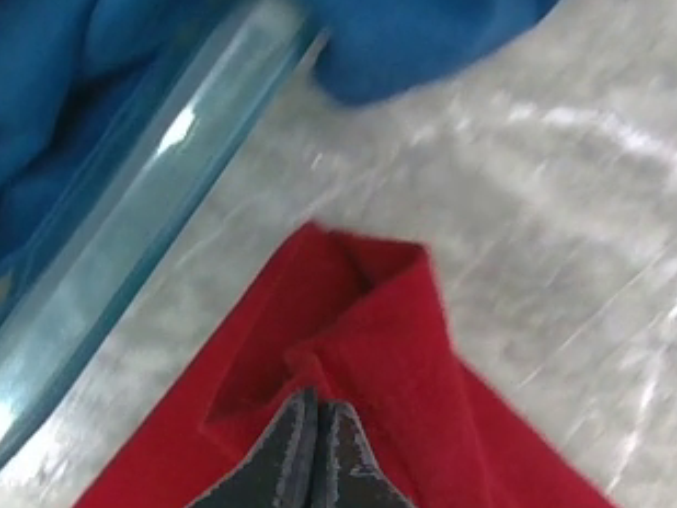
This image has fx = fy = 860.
In this image, which is closer: the spot at (500, 287) or the spot at (366, 257)?
the spot at (366, 257)

The spot at (395, 312) is it farther from camera than the spot at (406, 141)? Yes or no?
no

Does the spot at (40, 500) lie beyond 20 inches of the camera? Yes or no?
no

Estimate the distance from the camera to the spot at (244, 180). Give it in inches. No need to be exact.
about 9 inches

How much distance separates the camera from the spot at (386, 20)? Give it in inches. No need to be exact.
about 5 inches

